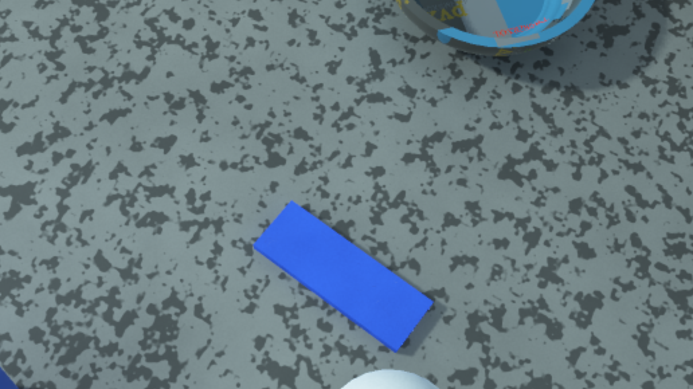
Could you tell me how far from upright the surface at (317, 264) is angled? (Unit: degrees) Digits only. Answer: 90
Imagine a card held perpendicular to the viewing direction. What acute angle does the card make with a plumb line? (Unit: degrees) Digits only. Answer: 64
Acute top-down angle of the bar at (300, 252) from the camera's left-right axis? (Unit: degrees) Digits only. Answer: 36
